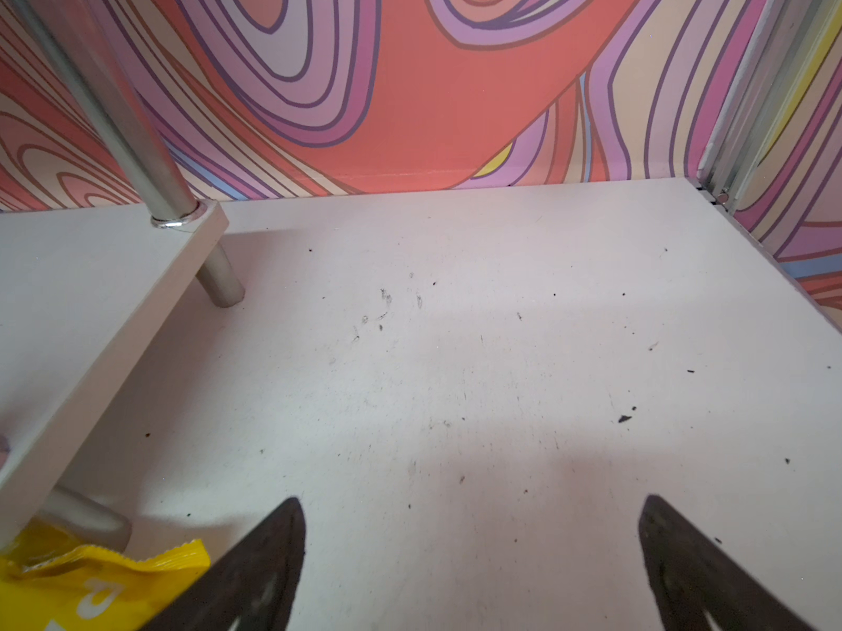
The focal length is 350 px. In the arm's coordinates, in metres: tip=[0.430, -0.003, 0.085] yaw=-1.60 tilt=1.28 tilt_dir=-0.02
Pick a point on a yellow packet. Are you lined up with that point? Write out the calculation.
Yellow packet: at (57, 583)
Going straight down, the gripper lands at: (469, 586)
Offset right in the image ≈ -0.156 m
Offset up in the image ≈ -0.001 m
Image right, in the arm's axes = (cos(yaw), sin(yaw)) = (cos(-1.60), sin(-1.60)) = (-0.029, -1.000)
Image up, in the arm's axes = (-sin(yaw), cos(yaw)) = (1.000, -0.029)
Move = offset right × image right + offset up × image up = -0.156 × (-0.029, -1.000) + (-0.001) × (1.000, -0.029) = (0.004, 0.156) m
Goal = tip + move = (0.430, -0.003) + (0.004, 0.156) = (0.434, 0.153) m
Distance to move = √(0.004² + 0.156²) = 0.156 m
Lined up (within 0.02 m)? 0.156 ≥ 0.02, so no
